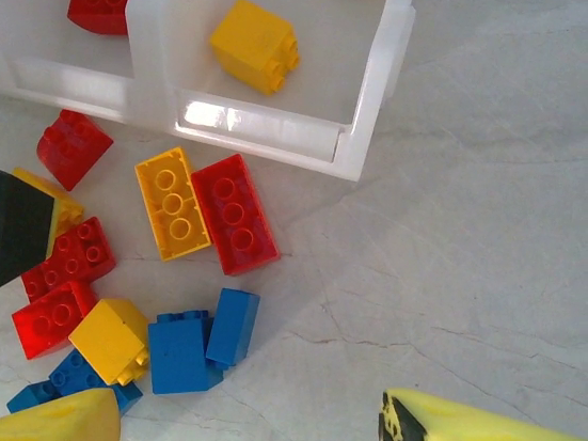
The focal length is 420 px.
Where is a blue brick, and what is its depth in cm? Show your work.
Position in the image: (238, 306)
Edges: (222, 369), (242, 290)
Apparent size = √((242 - 222)² + (369 - 290)²) = 81 px
Physical size ≈ 4.3 cm
Depth = focal length × physical size / apparent size = 420 × 4.3 / 81 = 22.3 cm
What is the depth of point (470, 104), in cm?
23.8
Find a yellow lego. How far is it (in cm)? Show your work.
Position in the image: (254, 47)
Edges: (221, 23), (292, 70)
Apparent size = √((292 - 221)² + (70 - 23)²) = 85 px
Physical size ≈ 5.0 cm
Depth = focal length × physical size / apparent size = 420 × 5.0 / 85 = 24.7 cm
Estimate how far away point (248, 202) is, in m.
0.241
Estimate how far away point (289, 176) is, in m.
0.257
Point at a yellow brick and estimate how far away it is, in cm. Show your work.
Position in the image: (110, 336)
Edges: (90, 311), (146, 372)
Apparent size = √((146 - 90)² + (372 - 311)²) = 83 px
Physical size ≈ 4.9 cm
Depth = focal length × physical size / apparent size = 420 × 4.9 / 83 = 24.8 cm
